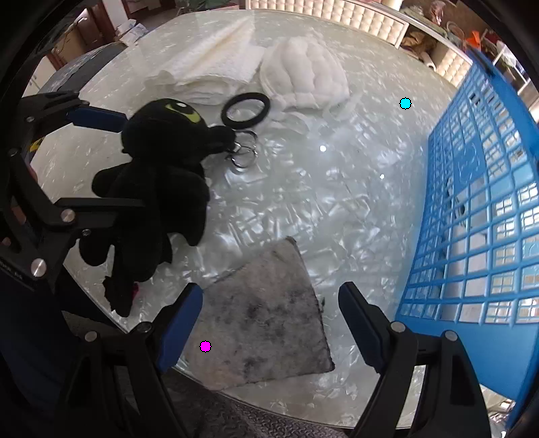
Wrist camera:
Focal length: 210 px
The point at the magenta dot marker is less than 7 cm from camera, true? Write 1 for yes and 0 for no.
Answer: 0
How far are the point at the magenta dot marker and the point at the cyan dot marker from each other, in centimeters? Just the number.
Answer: 31.3
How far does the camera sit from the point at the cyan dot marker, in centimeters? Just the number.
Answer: 17.9
